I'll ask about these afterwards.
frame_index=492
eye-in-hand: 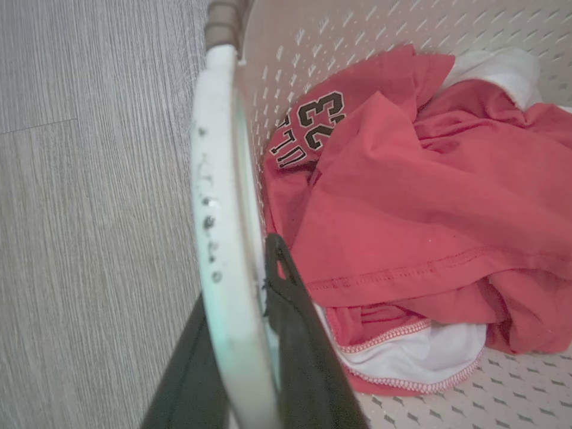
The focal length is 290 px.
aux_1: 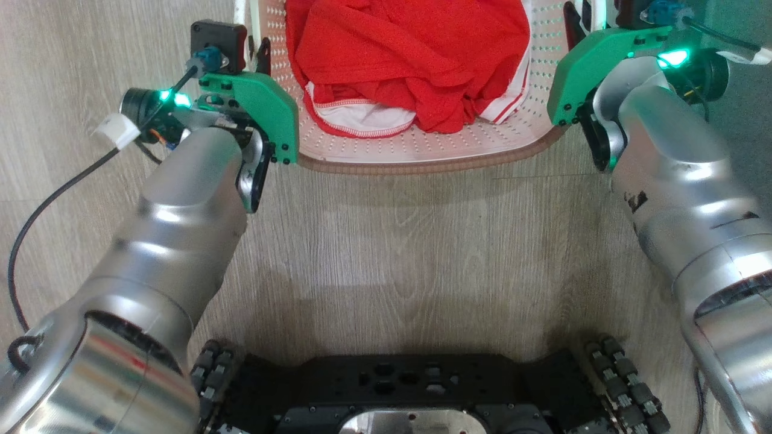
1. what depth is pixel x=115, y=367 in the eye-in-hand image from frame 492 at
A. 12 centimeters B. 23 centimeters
B. 23 centimeters
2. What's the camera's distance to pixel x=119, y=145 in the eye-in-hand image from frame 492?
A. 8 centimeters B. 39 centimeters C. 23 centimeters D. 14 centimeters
C. 23 centimeters
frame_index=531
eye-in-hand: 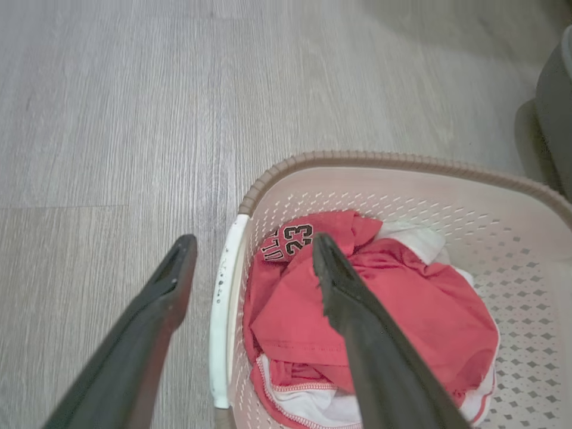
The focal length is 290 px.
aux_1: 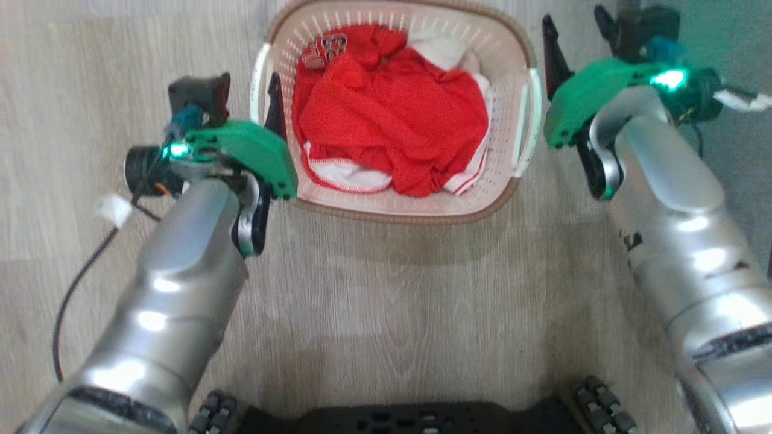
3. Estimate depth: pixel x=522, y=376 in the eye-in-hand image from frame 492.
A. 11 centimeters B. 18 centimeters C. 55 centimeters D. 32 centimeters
B. 18 centimeters
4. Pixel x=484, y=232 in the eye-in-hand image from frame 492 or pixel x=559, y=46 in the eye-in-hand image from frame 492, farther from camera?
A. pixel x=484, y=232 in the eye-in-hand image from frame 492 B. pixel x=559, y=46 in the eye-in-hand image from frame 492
B. pixel x=559, y=46 in the eye-in-hand image from frame 492
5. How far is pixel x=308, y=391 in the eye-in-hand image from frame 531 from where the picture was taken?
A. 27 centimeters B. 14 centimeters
A. 27 centimeters
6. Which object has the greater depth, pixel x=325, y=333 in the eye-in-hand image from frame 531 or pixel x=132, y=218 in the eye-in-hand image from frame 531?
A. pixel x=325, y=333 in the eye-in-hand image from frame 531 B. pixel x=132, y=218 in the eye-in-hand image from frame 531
B. pixel x=132, y=218 in the eye-in-hand image from frame 531
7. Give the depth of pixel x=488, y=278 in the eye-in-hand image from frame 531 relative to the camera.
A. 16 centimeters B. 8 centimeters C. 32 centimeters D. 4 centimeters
C. 32 centimeters
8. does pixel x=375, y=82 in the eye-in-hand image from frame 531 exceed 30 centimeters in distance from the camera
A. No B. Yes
B. Yes
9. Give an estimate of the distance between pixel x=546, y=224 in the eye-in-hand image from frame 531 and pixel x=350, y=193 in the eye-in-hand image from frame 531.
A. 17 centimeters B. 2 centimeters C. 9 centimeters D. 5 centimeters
A. 17 centimeters
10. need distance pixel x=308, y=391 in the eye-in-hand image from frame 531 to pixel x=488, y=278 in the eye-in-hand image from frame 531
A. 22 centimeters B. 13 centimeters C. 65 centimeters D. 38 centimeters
A. 22 centimeters
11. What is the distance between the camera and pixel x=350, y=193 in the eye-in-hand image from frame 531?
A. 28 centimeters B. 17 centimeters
A. 28 centimeters
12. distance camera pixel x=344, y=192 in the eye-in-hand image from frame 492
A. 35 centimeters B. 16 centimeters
B. 16 centimeters
